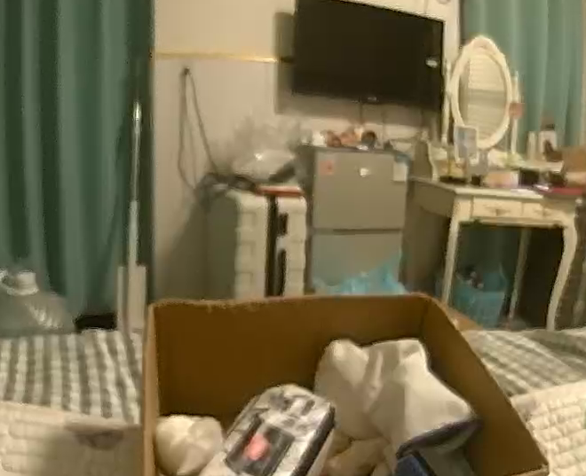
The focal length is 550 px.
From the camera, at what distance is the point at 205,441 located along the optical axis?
271mm

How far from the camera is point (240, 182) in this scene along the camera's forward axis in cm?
200.6

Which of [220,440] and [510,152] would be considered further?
[510,152]

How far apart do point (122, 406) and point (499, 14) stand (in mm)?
2630

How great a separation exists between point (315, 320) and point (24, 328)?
1315 millimetres

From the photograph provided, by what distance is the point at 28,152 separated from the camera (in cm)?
197.8

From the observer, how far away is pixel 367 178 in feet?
6.62

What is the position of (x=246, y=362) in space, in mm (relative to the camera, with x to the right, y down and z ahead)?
(-33, 91, 396)

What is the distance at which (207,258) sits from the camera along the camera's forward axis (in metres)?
2.21

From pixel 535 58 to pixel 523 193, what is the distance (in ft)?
2.70

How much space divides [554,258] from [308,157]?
1.34 metres

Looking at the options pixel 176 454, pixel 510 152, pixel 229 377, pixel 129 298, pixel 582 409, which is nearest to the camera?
pixel 176 454

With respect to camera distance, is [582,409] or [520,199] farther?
[520,199]

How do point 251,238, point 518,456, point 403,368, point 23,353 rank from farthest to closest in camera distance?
point 251,238, point 23,353, point 403,368, point 518,456

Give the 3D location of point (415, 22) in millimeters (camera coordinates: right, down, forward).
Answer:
(575, -960, 2285)

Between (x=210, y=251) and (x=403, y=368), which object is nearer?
(x=403, y=368)

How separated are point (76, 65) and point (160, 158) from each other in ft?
1.69

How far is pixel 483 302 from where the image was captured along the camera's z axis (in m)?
2.21

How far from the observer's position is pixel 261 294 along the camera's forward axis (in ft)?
6.36

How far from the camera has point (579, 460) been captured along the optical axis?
0.41m

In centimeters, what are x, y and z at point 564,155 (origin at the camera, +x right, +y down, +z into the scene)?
(132.3, -42.0, 240.4)

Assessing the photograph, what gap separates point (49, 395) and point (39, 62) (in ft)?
6.23

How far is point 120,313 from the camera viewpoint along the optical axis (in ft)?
6.78
